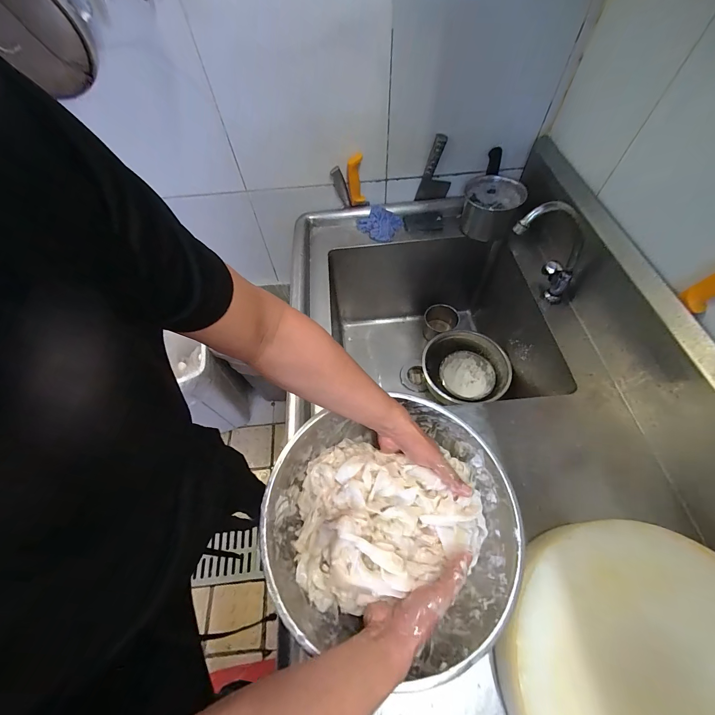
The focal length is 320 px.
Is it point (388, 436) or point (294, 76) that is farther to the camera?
point (294, 76)

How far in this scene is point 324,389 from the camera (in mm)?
409

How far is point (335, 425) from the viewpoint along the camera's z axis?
53.0cm

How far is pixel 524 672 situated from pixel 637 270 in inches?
25.93

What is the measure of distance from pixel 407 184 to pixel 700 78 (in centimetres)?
57.0

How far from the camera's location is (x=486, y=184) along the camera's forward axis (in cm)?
84.4

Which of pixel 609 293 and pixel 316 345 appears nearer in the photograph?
pixel 316 345

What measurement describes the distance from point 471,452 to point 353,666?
0.305 metres

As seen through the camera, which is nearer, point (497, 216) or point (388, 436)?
point (388, 436)

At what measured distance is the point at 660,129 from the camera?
678 millimetres

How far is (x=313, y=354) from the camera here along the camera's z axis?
0.394m

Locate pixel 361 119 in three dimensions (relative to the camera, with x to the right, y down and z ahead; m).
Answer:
(0.008, -0.545, 0.723)

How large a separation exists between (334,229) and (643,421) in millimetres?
823

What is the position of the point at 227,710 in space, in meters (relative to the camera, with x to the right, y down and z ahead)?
(-0.105, 0.286, 0.257)

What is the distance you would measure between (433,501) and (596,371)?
47.6cm

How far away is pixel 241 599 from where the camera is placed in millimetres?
1150

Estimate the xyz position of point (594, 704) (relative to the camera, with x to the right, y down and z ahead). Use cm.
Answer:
(27.8, 40.6, 37.0)

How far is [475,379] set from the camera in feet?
3.317

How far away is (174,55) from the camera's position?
2.062 ft

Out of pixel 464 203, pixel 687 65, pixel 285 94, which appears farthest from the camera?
pixel 464 203

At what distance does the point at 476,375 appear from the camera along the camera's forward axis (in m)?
1.012

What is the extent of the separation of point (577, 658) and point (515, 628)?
0.256 ft

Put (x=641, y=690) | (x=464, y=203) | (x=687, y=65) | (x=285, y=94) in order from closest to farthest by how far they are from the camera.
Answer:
1. (x=641, y=690)
2. (x=687, y=65)
3. (x=285, y=94)
4. (x=464, y=203)
